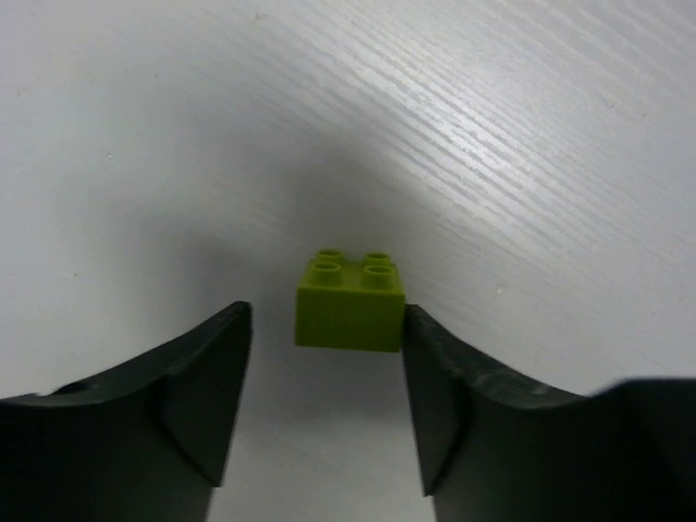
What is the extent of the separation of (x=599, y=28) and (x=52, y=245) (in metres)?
0.199

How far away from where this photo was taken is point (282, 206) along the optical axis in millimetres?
149

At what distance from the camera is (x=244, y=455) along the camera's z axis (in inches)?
7.03

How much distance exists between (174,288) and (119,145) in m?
0.054

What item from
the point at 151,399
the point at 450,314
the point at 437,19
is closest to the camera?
the point at 151,399

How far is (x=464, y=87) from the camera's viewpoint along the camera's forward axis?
13.5 centimetres

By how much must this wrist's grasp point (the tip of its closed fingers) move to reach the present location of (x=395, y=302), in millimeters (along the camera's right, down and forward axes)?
(22, -6, -24)

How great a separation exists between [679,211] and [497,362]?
0.102m

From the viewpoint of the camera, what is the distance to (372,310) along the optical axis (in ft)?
0.414

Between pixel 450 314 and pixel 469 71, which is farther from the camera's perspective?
pixel 450 314

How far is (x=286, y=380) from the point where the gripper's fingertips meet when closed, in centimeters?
3.7

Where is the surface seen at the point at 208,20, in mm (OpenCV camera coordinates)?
(-42, -78, 134)

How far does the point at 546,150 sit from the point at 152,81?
132 mm

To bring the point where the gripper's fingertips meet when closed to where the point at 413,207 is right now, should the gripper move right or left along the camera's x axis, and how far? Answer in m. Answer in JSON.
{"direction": "right", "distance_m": 0.031}

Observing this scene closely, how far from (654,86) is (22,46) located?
0.203 metres

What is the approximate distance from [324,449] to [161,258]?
0.101m

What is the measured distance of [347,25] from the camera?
0.433ft

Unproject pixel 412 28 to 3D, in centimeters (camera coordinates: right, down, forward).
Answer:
(2.3, -7.3, 13.1)

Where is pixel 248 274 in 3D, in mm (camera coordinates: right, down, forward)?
(-33, 3, 157)

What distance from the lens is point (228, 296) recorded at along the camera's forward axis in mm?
159

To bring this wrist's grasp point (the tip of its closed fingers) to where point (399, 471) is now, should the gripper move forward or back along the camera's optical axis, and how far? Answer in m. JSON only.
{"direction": "forward", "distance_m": 0.027}

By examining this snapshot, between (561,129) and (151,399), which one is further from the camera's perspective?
(561,129)

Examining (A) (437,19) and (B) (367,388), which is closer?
(A) (437,19)

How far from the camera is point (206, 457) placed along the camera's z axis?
10.2 centimetres

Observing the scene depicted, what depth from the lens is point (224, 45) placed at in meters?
0.136

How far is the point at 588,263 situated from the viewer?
5.84 inches

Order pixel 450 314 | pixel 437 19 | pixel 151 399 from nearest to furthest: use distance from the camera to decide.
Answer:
pixel 151 399
pixel 437 19
pixel 450 314
